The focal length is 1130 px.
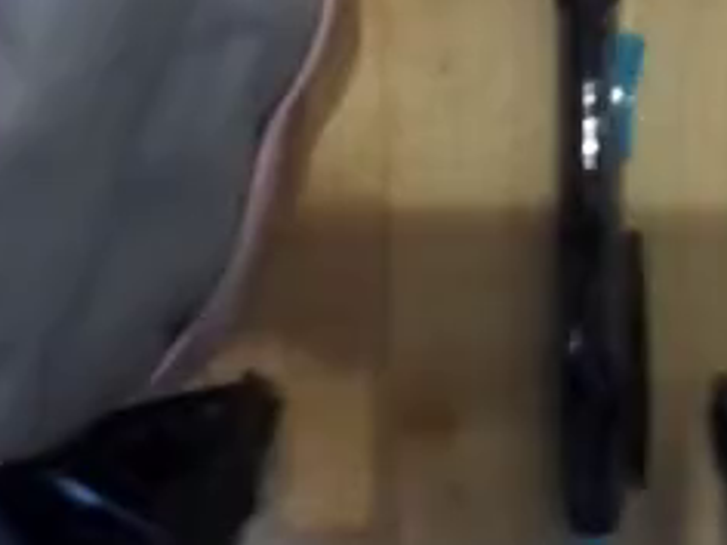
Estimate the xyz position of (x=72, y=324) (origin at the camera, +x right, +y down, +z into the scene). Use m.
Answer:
(-0.042, 0.008, 0.172)

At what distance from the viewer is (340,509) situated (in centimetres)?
21.2

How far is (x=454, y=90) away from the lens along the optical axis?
0.206 metres

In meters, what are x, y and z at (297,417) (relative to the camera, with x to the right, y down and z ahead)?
(-0.012, 0.027, 0.212)

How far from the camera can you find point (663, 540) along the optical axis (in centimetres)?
20.8

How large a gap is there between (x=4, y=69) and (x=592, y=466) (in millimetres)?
118

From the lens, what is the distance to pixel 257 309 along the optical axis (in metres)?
0.211

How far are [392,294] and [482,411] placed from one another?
2.8 centimetres

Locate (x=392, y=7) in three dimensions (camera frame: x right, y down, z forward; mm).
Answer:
(6, -48, 206)

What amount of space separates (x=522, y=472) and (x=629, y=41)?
0.082m

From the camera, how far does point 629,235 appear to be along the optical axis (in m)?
0.202

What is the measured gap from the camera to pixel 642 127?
0.669ft

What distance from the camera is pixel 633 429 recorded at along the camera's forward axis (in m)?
0.203

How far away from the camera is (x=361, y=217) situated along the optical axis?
0.209 metres

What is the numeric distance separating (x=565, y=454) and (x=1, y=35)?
11.9cm

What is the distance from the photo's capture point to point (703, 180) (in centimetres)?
20.4

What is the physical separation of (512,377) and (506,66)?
0.057m

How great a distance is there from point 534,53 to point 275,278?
63 mm
